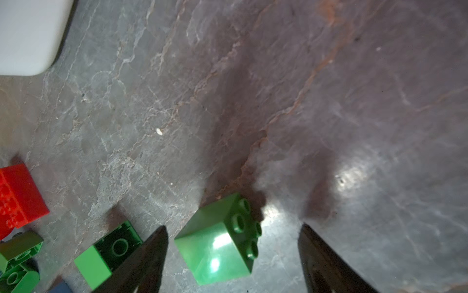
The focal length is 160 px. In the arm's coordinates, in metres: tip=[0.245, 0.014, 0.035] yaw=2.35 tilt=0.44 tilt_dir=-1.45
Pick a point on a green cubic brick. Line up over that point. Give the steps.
Green cubic brick: pixel (217, 241)
Going straight down, the gripper lands at: (229, 236)
Error right in the image: about -0.004 m
Error up in the image: about 0.001 m
Image right, in the arm's axes = (cos(yaw), sin(yaw)) = (cos(2.35), sin(2.35)) = (-0.703, 0.711)
Image up, in the arm's axes = (-sin(yaw), cos(yaw)) = (-0.711, -0.703)
Move = error right * image right + error up * image up = -0.004 * (-0.703, 0.711) + 0.001 * (-0.711, -0.703) = (0.002, -0.004) m
Target = tip + move = (0.245, 0.014) + (0.002, -0.004) = (0.247, 0.010) m
Length of the move = sqrt(0.002^2 + (-0.004)^2) = 0.004 m
Lined up already (within 0.02 m)? 0.004 < 0.02, so yes
